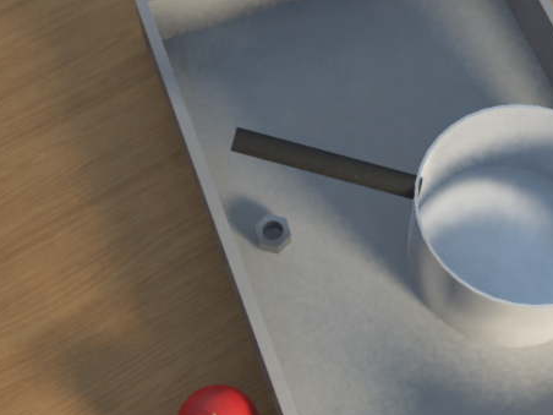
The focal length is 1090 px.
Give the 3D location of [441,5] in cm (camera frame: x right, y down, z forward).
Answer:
(18.1, -22.2, 118.4)

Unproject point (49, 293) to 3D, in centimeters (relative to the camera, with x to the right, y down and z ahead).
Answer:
(-21.7, 8.2, 105.6)

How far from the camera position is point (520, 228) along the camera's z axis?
3.487 ft

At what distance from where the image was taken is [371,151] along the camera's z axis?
1.109 meters

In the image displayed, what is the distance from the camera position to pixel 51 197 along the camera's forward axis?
1099 millimetres

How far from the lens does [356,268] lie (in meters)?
1.054

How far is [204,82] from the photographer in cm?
114.9

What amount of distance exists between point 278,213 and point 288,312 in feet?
0.343

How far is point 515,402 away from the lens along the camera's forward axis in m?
0.993

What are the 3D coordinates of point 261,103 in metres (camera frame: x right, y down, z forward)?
(-0.016, -0.109, 1.136)

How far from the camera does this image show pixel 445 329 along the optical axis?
1.025m

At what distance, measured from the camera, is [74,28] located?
3.891 feet

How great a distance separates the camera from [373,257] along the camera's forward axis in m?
1.058
